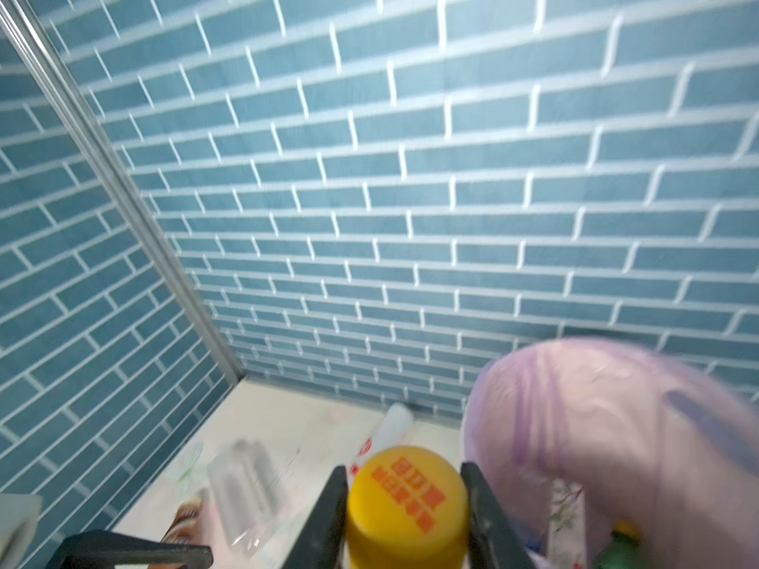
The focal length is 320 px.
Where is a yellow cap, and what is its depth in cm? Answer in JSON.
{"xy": [408, 506], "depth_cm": 7.6}
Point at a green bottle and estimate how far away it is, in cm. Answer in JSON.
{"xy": [616, 552], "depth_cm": 44.8}
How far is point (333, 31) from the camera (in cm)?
35.0
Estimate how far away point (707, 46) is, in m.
0.273
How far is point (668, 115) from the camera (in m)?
0.307
